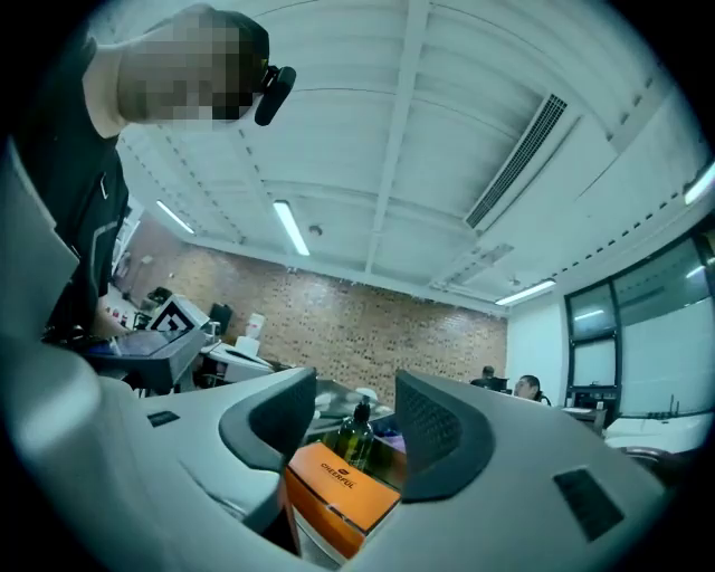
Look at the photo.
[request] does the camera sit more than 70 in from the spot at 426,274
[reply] yep
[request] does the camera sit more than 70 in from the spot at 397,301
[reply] yep
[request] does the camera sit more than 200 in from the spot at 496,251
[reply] nope
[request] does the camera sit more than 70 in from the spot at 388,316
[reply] yep
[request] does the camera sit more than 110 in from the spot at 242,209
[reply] yep
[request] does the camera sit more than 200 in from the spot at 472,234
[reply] nope
